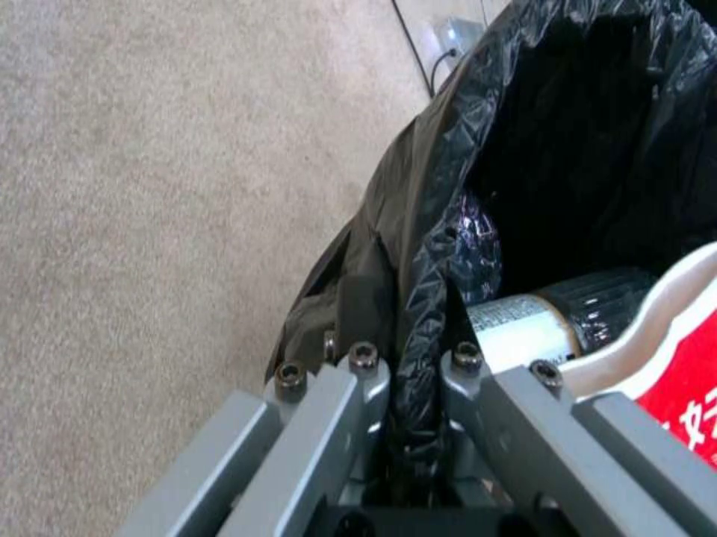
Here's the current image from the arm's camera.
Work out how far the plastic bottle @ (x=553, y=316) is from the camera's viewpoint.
15.3 cm.

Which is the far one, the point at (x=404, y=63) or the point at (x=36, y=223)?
The point at (x=404, y=63).

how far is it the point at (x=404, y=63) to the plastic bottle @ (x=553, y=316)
78.8 cm.

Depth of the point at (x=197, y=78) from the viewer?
47.2 cm.

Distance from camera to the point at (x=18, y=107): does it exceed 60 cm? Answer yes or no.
No.

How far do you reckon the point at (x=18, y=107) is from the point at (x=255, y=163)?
23.7 cm.

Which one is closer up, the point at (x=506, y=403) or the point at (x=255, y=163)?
The point at (x=506, y=403).

